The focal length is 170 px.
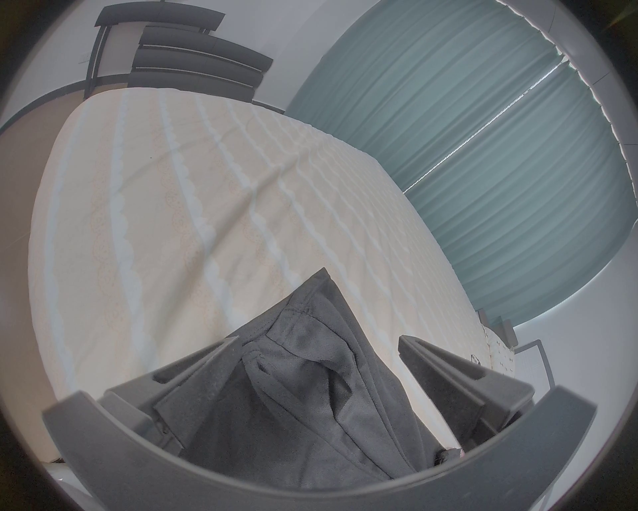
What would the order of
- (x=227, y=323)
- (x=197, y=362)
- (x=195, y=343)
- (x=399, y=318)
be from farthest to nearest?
(x=399, y=318) → (x=227, y=323) → (x=195, y=343) → (x=197, y=362)

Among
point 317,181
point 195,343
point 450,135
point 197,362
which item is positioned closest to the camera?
point 197,362

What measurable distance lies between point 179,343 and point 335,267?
199 millimetres

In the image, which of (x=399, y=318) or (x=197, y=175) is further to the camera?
(x=399, y=318)

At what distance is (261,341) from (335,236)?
196 millimetres

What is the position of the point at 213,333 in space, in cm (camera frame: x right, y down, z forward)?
(-8.1, 6.0, 11.6)

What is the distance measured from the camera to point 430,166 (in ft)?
3.739

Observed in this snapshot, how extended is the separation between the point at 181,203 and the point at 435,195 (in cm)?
155.9

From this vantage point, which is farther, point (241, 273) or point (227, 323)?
point (241, 273)

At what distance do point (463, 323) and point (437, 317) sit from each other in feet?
1.212

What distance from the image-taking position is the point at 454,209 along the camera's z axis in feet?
3.675

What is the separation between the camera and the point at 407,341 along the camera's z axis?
8.2 centimetres

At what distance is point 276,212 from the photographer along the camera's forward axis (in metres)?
0.226

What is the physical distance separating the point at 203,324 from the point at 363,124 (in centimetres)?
179.4

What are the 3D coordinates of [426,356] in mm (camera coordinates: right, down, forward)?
(51, 47, 66)

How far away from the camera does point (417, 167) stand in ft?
3.947

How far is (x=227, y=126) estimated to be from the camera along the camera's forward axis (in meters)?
0.264

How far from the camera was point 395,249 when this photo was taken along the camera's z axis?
427mm

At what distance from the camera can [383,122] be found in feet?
3.978

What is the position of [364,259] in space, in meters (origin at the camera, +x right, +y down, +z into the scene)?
(0.084, 0.008, 0.302)

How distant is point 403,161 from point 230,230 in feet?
5.089

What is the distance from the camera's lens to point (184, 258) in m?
0.127

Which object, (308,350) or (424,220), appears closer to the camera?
(308,350)
